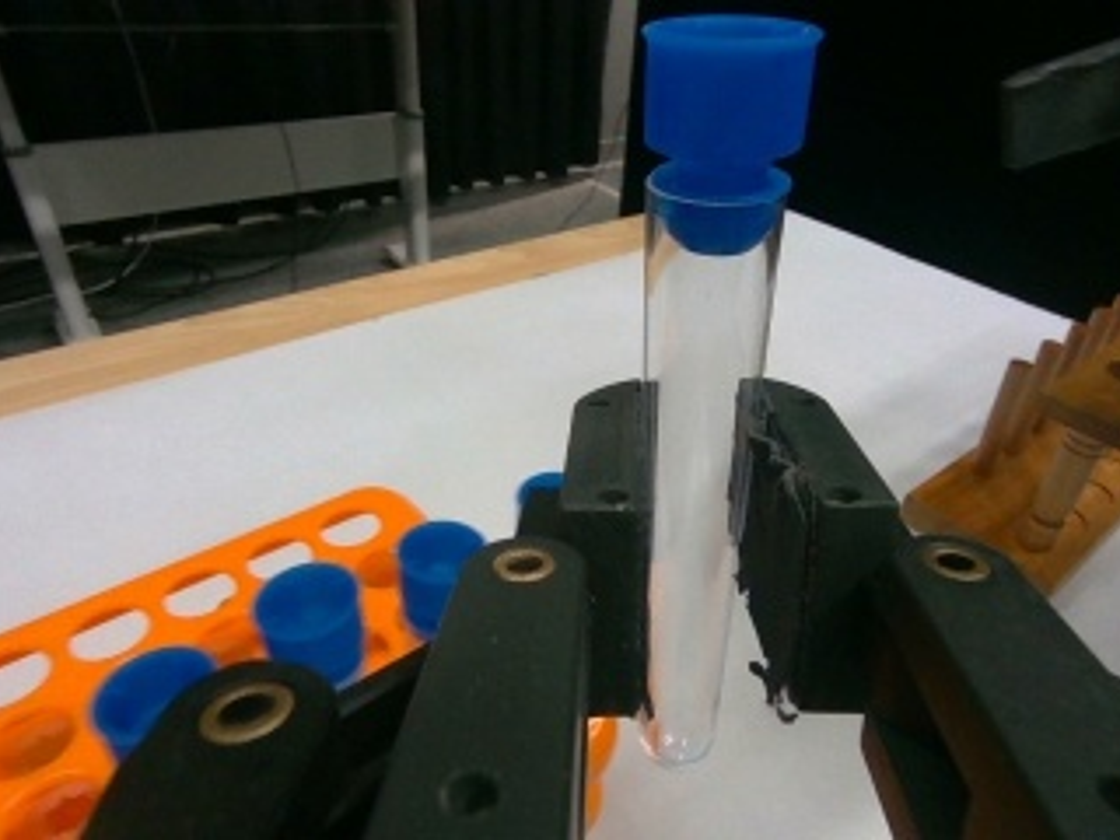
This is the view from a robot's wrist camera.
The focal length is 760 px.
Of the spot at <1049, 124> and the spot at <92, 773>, the spot at <1049, 124> is higher.
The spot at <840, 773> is 0 mm above the table.
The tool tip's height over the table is 147 mm.
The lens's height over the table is 216 mm.
